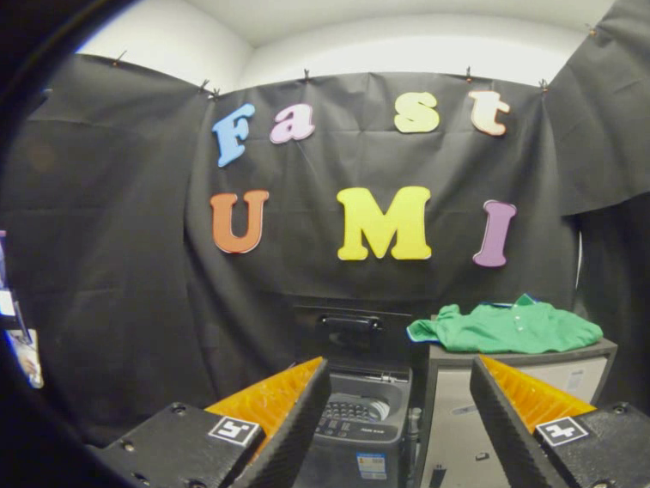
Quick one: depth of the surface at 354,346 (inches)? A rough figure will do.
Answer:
~30 inches
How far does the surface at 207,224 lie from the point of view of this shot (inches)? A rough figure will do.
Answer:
~51 inches
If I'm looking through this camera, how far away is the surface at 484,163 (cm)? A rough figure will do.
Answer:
~92 centimeters
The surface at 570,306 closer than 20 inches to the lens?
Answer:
no
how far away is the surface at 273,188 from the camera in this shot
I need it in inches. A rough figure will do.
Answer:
~47 inches
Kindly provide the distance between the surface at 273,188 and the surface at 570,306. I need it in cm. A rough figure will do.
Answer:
~138 centimeters
